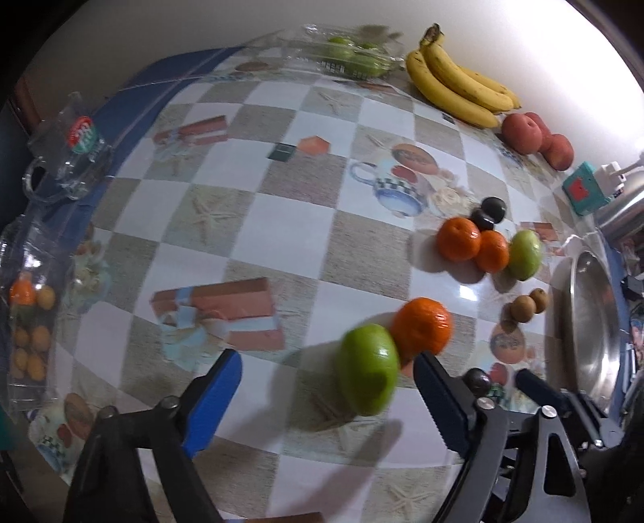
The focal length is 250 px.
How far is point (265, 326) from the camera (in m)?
0.15
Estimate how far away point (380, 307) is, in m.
0.17
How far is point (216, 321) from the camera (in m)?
0.15
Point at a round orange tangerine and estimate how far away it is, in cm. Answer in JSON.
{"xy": [422, 330], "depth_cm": 13.5}
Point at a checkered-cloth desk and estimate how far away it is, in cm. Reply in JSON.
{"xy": [250, 225], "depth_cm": 17.6}
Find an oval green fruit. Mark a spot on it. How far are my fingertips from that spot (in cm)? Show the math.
Where the fingertips would meet: pixel (325, 347), depth: about 13.1 cm
Oval green fruit: pixel (368, 369), depth: about 12.3 cm
Ahead = object depth - fingertip depth = 12.3 - 13.1 = -0.8 cm
Right of the fingertips: about 2.3 cm
Down from the fingertips: about 1.1 cm
Straight-line distance = sqrt(ahead^2 + right^2 + down^2) = sqrt((-0.8)^2 + 2.3^2 + 1.1^2) = 2.7 cm
